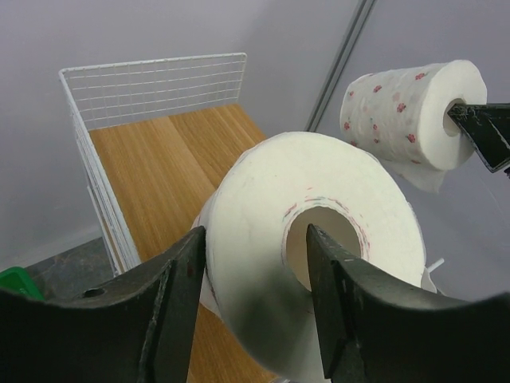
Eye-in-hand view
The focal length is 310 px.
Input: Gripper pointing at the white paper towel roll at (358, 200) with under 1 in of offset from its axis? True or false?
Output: False
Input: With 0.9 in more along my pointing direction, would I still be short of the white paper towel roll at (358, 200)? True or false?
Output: False
